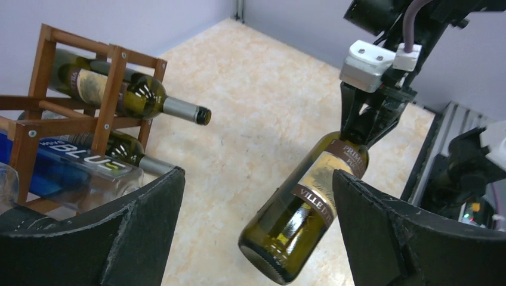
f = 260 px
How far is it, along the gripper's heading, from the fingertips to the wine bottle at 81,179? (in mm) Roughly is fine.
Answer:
81mm
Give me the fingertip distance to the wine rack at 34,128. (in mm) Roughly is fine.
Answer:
266mm
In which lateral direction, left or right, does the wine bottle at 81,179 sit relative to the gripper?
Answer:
left
